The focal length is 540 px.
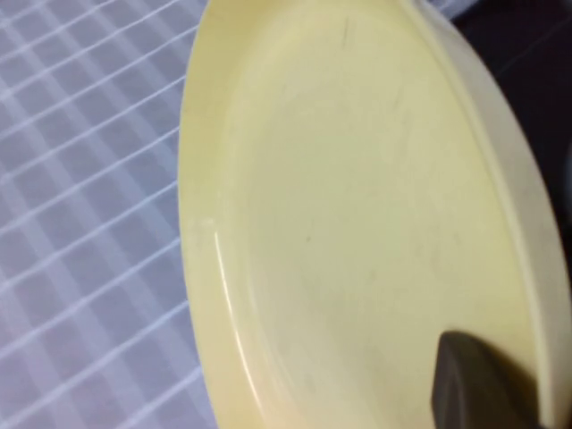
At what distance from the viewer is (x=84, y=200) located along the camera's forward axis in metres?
0.446

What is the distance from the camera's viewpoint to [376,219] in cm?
15.4

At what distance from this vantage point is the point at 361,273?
0.164m

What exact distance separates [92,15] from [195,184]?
1.335 ft

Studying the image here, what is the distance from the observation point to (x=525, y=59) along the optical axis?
479 mm

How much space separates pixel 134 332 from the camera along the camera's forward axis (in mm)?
389

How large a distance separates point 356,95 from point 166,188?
0.318 m

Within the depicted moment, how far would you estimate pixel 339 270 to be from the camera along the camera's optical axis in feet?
0.574

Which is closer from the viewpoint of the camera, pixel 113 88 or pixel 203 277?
pixel 203 277

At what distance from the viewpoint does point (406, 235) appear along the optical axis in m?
0.142

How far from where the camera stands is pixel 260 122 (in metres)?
0.205

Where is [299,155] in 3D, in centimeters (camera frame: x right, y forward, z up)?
(0.5, 18.6, 2.4)

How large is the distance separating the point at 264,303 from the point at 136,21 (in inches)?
16.72

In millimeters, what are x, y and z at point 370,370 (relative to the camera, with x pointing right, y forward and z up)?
(26, 166, -44)

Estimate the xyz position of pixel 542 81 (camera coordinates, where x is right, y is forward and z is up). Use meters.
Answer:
(0.221, 0.467, 0.123)

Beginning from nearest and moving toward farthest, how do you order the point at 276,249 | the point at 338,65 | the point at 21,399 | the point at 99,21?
the point at 338,65
the point at 276,249
the point at 21,399
the point at 99,21

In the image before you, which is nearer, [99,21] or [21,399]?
[21,399]

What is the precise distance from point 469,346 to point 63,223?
39.3 centimetres

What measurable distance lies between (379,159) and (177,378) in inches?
10.79

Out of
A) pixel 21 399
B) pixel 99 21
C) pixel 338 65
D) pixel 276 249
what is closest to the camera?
pixel 338 65

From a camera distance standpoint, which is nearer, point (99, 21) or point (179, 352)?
point (179, 352)

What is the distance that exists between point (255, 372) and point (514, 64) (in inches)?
15.15

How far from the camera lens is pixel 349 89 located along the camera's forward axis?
0.155 meters
